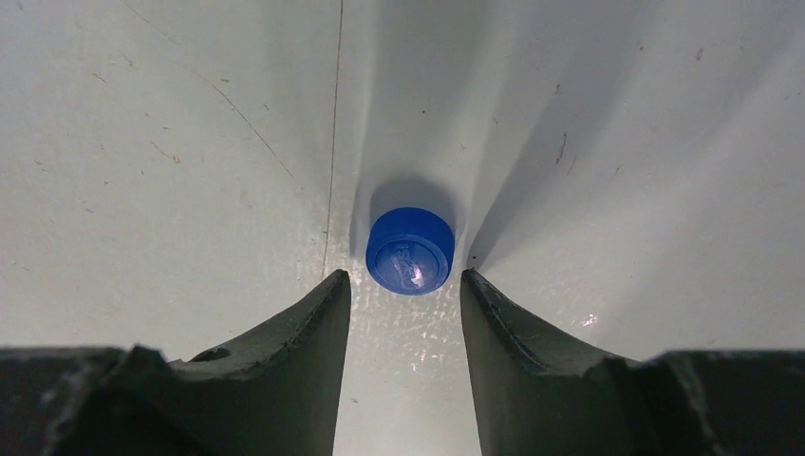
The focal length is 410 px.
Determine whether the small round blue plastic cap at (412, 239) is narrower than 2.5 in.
Yes.
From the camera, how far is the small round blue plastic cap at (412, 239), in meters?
The small round blue plastic cap at (412, 239) sits about 0.13 m away.
